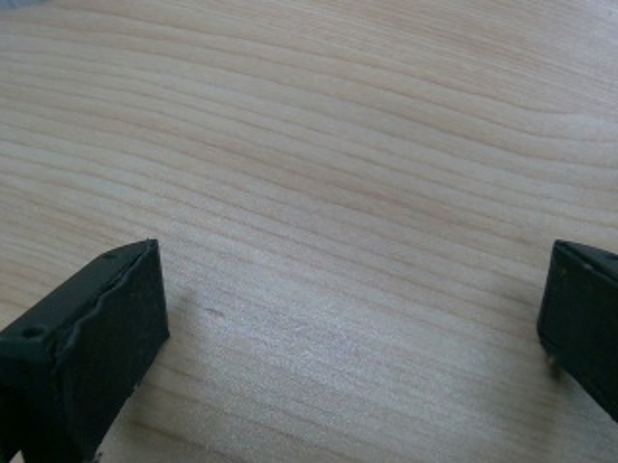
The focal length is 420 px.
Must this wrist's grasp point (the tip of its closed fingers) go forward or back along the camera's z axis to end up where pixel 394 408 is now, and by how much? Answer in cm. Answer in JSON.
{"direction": "back", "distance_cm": 2.4}

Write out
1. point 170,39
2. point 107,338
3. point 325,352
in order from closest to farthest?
point 107,338 → point 325,352 → point 170,39

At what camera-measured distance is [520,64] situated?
13.6cm

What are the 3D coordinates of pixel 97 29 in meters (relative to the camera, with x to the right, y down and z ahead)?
(-0.073, -0.070, 0.145)

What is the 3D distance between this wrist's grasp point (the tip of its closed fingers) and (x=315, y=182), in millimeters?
24

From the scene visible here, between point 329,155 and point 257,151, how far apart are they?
0.020 m

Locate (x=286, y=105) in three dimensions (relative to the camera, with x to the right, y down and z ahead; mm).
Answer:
(-7, -39, 128)

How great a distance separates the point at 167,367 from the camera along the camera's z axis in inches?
3.63

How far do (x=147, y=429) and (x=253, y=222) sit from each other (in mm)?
52

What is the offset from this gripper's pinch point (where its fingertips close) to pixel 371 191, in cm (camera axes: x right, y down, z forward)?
(0.6, -1.9, 0.1)

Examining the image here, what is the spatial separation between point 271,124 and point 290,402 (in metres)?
0.077

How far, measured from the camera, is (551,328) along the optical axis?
0.086 m

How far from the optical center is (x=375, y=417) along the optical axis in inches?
3.43

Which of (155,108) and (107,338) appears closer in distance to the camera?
(107,338)

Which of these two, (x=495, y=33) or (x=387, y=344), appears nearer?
(x=387, y=344)

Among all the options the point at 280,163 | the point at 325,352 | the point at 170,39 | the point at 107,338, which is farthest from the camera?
the point at 170,39

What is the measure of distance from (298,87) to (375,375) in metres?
0.088

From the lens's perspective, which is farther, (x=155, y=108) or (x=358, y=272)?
(x=155, y=108)

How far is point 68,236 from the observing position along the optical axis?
107 mm

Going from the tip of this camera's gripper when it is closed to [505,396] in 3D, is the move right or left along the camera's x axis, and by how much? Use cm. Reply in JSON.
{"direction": "right", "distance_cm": 3.1}

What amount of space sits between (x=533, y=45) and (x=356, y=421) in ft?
0.439

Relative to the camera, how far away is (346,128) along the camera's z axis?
123mm

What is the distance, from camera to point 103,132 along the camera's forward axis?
0.404ft

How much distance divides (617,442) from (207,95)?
0.135m

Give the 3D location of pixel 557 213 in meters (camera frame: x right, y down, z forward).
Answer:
(0.066, -0.005, 0.110)

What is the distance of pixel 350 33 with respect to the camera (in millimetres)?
143

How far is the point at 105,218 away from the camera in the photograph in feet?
0.360
